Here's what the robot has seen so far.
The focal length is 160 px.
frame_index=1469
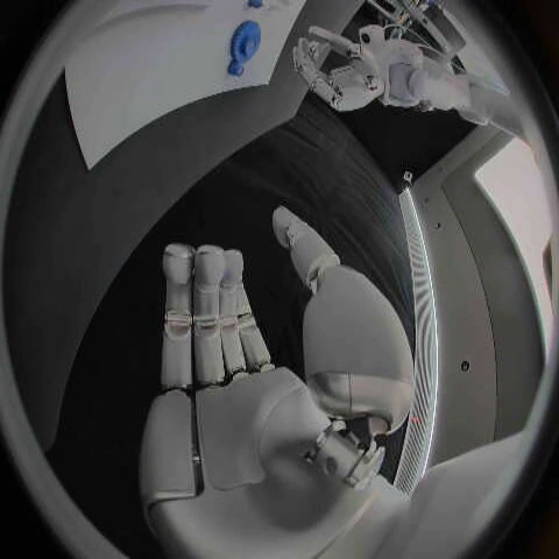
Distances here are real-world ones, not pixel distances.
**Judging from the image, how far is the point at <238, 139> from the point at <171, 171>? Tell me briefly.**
Best guess: 228 millimetres.

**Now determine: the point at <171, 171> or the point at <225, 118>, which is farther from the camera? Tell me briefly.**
The point at <225, 118>.

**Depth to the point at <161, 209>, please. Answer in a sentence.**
The point at <161, 209> sits about 251 millimetres away.

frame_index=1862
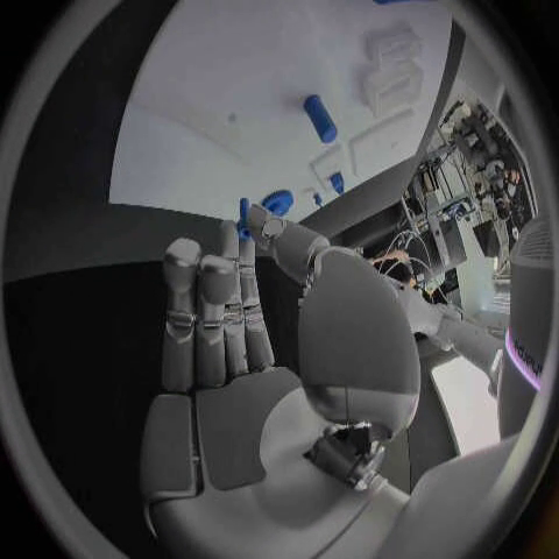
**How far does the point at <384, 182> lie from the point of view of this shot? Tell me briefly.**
338 millimetres from the camera.

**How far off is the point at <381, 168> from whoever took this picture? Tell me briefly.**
Maybe 260 millimetres.

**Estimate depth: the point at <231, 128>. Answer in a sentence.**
I'd estimate 119 millimetres.

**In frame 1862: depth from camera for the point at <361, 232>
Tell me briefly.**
1289 millimetres.

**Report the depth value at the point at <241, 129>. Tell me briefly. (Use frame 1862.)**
125 millimetres.

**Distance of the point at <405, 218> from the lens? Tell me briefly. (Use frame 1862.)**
Around 961 millimetres.

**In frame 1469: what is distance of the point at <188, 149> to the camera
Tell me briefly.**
Somewhere near 222 millimetres.

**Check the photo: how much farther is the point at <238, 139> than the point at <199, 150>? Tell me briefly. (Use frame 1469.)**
by 106 millimetres

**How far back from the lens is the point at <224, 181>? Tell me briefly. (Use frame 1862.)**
About 182 millimetres from the camera.

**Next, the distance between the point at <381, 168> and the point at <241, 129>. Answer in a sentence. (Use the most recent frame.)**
They're about 305 millimetres apart.

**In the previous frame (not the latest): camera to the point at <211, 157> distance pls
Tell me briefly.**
Around 311 millimetres.

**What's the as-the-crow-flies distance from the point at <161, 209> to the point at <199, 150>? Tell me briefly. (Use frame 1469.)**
Around 122 millimetres, point to point.

